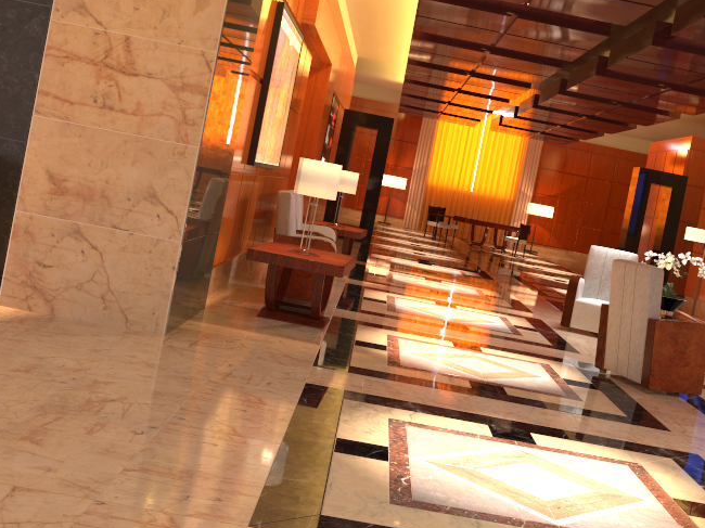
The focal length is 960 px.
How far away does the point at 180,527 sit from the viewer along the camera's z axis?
123 inches

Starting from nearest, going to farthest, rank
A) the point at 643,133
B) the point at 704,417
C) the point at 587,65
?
the point at 704,417 → the point at 587,65 → the point at 643,133

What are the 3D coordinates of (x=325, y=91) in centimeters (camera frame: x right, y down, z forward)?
(-38, -248, 1377)

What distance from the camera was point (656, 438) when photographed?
570 centimetres

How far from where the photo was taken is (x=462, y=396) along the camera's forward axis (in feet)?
19.4

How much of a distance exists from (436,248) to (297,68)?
1165 centimetres

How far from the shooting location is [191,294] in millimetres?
6740

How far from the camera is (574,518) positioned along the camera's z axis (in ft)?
12.8

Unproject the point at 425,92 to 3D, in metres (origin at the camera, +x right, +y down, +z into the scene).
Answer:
(1.55, -3.64, 20.21)

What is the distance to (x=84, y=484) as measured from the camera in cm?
336

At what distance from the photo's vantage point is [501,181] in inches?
1181

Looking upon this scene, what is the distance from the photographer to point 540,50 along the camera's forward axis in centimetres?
1216

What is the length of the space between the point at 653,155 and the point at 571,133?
213 cm

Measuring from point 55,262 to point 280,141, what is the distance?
4359 mm

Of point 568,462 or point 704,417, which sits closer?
point 568,462

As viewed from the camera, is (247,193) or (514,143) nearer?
(247,193)

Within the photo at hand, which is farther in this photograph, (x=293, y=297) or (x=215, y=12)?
(x=293, y=297)

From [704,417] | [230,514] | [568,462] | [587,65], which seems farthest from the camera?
[587,65]

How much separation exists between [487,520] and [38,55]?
16.5 feet

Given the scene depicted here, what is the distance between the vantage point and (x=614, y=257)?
10.6 m

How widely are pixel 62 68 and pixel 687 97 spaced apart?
10109 millimetres

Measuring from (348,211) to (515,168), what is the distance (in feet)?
17.9

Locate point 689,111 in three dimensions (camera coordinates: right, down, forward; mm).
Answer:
(5387, -2443, 14933)
